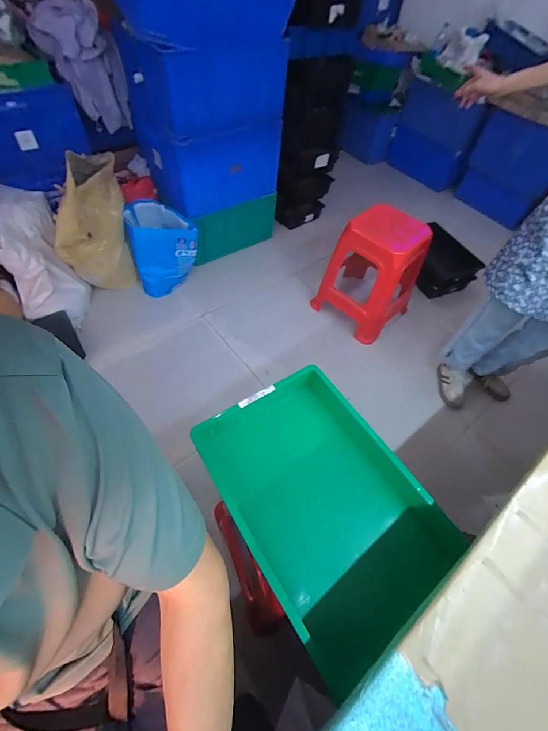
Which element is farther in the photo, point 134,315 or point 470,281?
point 470,281

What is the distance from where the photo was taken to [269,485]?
75.5 cm

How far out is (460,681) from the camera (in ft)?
1.231

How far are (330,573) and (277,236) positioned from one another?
5.675 feet

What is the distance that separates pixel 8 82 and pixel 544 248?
1746 millimetres

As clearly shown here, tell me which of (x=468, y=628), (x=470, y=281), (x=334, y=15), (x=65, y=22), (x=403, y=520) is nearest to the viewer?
(x=468, y=628)

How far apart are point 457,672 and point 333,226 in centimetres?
204.1

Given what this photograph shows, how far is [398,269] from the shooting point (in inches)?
50.78

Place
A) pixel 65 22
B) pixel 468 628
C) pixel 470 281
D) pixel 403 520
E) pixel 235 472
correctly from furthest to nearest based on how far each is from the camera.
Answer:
pixel 470 281 > pixel 65 22 > pixel 235 472 > pixel 403 520 > pixel 468 628

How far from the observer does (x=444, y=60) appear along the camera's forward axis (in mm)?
1898

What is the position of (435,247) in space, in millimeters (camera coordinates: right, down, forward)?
(861, -631, 1733)

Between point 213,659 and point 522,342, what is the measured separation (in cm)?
134.1

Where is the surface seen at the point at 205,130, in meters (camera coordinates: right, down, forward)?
(-0.277, -0.953, 1.320)

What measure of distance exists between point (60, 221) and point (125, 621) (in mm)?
1282

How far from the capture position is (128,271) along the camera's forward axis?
1.524 meters

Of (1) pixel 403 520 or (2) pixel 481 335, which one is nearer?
(1) pixel 403 520

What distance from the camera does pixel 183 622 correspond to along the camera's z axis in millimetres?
308

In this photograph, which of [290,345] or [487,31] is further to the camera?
[487,31]

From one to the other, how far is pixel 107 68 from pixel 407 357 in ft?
5.459

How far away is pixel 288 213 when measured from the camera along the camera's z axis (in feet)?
6.370

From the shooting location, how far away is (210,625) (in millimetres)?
310

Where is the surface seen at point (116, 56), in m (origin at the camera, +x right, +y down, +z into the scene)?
(-0.557, -1.092, 1.149)

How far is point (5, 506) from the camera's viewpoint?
178mm
